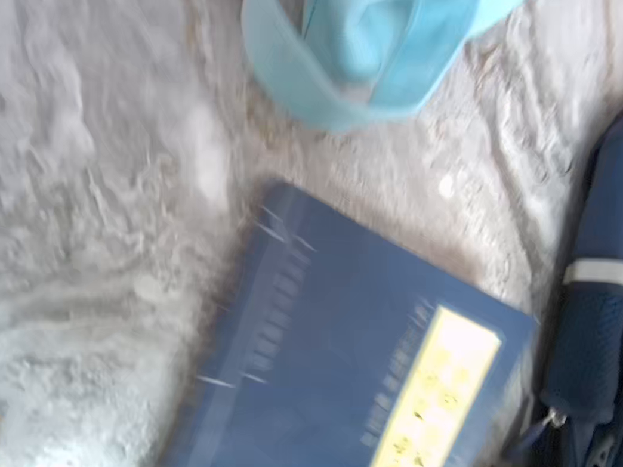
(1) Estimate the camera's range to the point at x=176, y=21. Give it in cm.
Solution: ~13.1 cm.
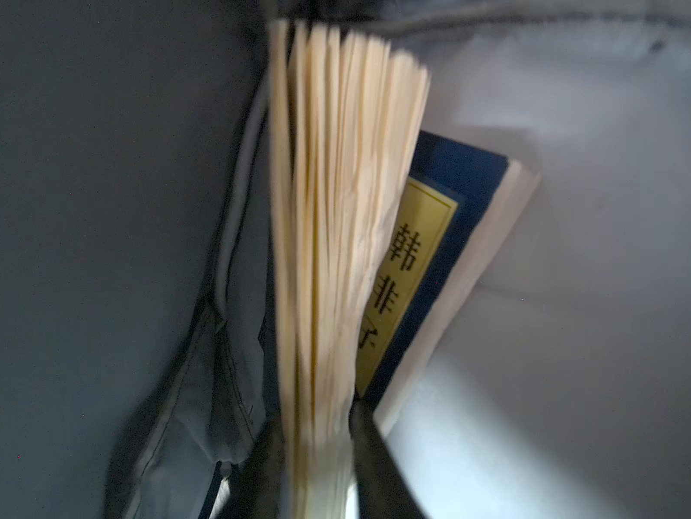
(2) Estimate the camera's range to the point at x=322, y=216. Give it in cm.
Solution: ~8.4 cm.
